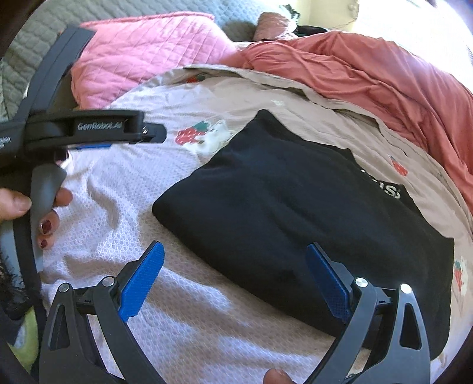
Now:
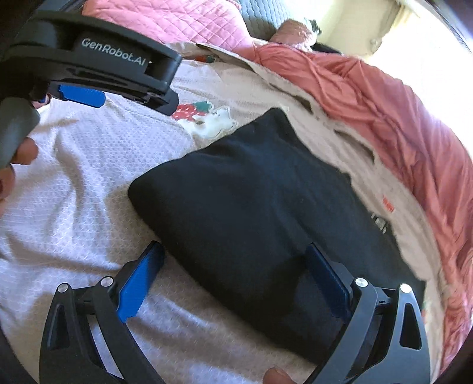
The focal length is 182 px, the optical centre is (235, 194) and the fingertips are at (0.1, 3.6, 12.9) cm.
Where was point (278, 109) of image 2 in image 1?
[263, 110]
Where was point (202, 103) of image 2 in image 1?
[200, 123]
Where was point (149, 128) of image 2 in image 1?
[160, 158]
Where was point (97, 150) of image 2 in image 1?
[123, 185]
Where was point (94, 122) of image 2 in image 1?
[115, 164]
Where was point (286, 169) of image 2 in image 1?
[275, 164]
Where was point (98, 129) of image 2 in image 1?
[120, 169]
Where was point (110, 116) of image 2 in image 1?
[126, 155]
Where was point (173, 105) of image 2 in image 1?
[159, 137]
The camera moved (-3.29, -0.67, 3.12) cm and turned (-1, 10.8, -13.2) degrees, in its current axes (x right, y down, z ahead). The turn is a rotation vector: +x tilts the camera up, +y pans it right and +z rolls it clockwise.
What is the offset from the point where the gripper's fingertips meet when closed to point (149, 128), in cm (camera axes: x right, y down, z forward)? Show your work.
In image 1: (160, 158)
Lens distortion: too large to triangulate
Depth ≈ 17.0 cm
Right of the camera ≈ -9.1 cm
Down from the camera ≈ -7.0 cm
Offset = (right, down, depth) − fingertips = (-9.1, -7.0, 17.0) − (0.1, 3.6, 12.9) = (-9.2, -10.6, 4.1) cm
Is that point where the fingertips would close? no
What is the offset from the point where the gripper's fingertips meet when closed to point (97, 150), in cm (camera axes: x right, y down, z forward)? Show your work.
In image 1: (123, 185)
Lens distortion: too large to triangulate
Depth ≈ 12.2 cm
Right of the camera ≈ -12.1 cm
Down from the camera ≈ -3.8 cm
Offset = (right, down, depth) − fingertips = (-12.1, -3.8, 12.2) − (0.1, 3.6, 12.9) = (-12.2, -7.4, -0.7) cm
Is that point where the fingertips would close? no
